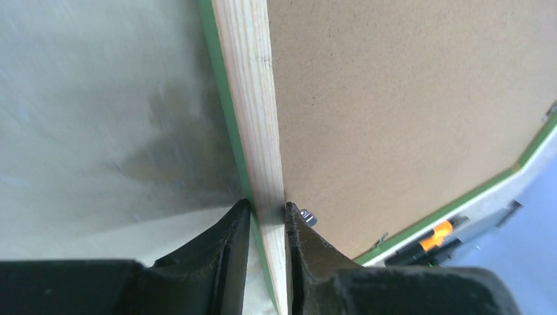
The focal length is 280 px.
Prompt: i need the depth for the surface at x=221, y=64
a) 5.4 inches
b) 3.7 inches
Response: b)

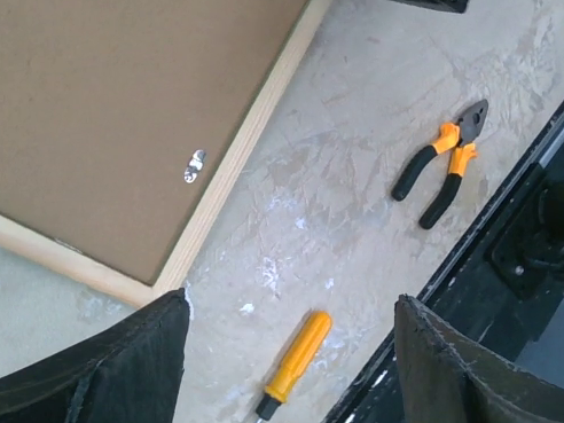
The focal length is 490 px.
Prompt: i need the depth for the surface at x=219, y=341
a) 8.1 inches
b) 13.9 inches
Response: b)

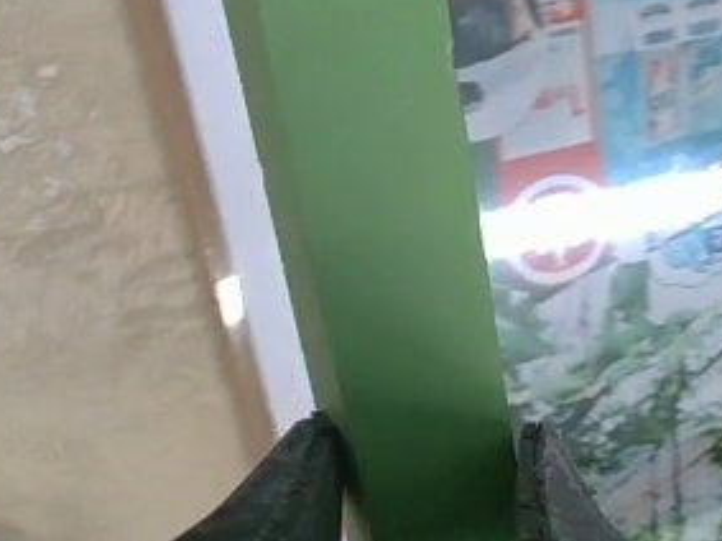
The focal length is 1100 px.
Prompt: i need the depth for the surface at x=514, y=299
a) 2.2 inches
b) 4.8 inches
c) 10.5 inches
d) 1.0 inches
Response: c)

